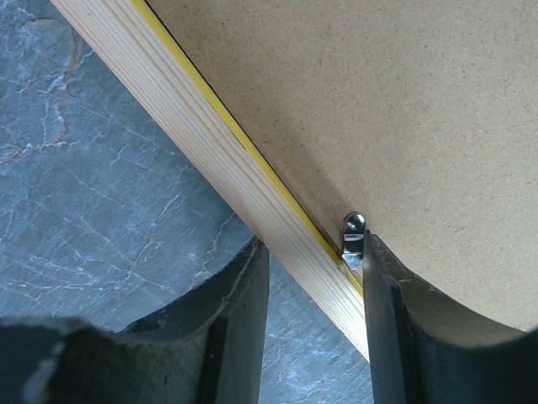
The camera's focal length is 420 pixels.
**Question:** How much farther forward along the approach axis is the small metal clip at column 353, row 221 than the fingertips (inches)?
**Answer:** 0.2 inches

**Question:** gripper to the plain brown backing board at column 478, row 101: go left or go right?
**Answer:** right

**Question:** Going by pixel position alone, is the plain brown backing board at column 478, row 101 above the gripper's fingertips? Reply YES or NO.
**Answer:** YES

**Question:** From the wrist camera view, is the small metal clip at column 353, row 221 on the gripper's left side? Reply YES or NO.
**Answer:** NO

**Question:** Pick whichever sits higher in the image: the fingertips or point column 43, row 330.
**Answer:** the fingertips

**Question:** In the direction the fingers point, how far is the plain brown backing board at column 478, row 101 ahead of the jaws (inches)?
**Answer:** 1.0 inches

